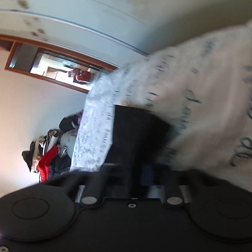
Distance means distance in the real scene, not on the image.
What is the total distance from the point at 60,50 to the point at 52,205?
164.3 centimetres

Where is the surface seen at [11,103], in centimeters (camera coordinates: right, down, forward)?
(-217.1, -41.9, 207.4)

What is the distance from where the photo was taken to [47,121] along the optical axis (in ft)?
7.92

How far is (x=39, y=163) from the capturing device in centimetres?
185.6

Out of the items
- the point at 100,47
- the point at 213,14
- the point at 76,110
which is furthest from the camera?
the point at 76,110

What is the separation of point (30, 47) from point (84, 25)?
301.4 cm

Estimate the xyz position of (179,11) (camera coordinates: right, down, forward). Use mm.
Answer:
(169, -380, 337)

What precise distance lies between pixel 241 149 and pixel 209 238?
74 mm

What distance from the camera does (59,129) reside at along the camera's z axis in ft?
8.31

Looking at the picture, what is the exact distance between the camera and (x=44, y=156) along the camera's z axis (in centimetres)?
198.7

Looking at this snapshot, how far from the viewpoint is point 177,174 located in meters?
0.08

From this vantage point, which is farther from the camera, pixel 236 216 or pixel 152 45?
pixel 152 45

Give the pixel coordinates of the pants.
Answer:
[137, 131]

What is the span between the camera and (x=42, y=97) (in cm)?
230.8

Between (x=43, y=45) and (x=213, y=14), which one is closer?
(x=213, y=14)

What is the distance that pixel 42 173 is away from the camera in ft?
6.08

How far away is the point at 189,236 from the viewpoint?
3.4 cm

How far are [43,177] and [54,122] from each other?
1038mm
